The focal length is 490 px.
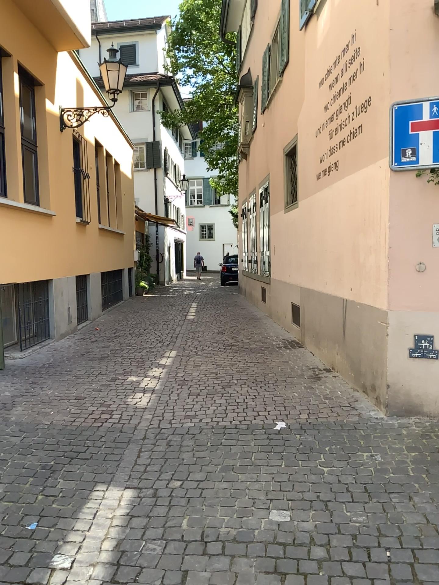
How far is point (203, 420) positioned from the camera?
4266 millimetres

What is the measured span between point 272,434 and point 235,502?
1.09 metres

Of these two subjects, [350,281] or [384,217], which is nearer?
[384,217]

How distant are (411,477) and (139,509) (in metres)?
1.69

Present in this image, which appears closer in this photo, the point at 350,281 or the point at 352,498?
the point at 352,498

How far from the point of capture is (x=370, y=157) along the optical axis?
14.3 ft

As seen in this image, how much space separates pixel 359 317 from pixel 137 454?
245 centimetres

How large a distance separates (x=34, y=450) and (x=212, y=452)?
4.35ft

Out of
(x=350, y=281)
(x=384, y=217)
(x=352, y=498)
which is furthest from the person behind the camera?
(x=350, y=281)

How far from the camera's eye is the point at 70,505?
289 centimetres

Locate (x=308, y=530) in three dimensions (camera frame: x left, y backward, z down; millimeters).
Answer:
(-463, -2557, 1257)

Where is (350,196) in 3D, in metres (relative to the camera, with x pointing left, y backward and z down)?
(-1.28, -4.83, -0.94)

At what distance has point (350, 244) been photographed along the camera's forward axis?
4.89 meters

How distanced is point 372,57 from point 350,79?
0.61 meters

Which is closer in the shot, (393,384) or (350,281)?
(393,384)

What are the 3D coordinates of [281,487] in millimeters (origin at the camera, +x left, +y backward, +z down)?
(-379, -3033, 1220)

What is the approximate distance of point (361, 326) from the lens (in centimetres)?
467

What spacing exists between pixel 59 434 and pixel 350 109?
13.2 ft

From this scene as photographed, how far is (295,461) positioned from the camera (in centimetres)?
338

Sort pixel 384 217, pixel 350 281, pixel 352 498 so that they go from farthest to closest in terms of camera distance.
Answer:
pixel 350 281 → pixel 384 217 → pixel 352 498

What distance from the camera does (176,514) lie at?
2771 millimetres

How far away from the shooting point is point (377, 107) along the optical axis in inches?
164

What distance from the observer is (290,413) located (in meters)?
4.37
